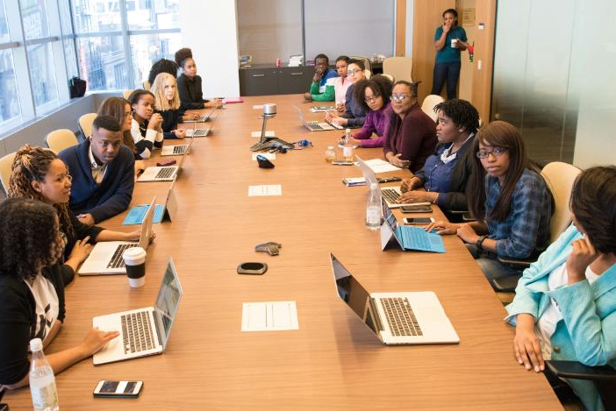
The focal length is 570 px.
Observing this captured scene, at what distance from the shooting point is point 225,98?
348 inches

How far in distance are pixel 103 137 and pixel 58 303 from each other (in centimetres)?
153

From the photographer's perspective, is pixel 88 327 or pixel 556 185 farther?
pixel 556 185

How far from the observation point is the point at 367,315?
2002mm

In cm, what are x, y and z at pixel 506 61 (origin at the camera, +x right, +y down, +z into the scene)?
(248, -181, 727)

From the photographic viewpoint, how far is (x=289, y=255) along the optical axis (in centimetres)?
265

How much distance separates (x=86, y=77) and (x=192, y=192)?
7493 mm

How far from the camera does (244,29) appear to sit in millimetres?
9776

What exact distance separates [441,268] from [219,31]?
25.0 ft

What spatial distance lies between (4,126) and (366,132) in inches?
195

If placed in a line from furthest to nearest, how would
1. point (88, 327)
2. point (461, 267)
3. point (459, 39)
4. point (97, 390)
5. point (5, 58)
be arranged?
point (459, 39) → point (5, 58) → point (461, 267) → point (88, 327) → point (97, 390)

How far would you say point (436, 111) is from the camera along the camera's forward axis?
3.73 meters

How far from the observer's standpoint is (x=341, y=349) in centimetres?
194

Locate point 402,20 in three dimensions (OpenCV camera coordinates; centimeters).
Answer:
(158, -312, 955)

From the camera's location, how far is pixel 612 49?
487cm

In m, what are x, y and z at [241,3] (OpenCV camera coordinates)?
(-1.15, -3.52, 9.65)

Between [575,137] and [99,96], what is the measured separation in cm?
752

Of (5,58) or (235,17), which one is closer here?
(5,58)

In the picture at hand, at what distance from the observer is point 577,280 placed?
1.94m

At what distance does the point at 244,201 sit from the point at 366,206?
743mm

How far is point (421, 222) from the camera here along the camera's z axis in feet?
10.1

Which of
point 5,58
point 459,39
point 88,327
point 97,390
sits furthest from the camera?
point 459,39

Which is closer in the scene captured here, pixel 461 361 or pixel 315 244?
pixel 461 361
